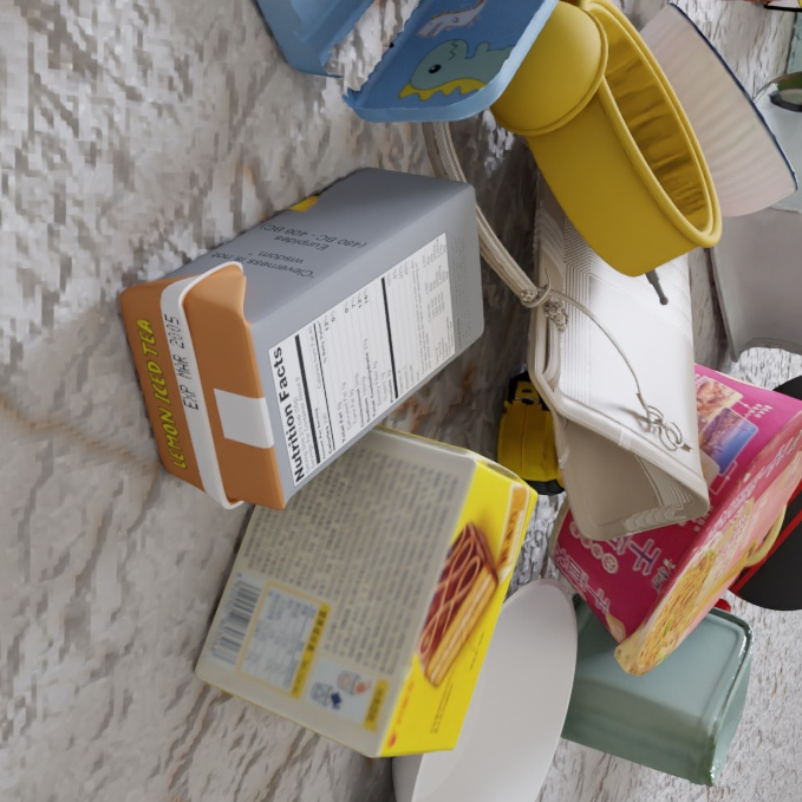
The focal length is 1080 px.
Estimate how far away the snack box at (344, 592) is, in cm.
39.7
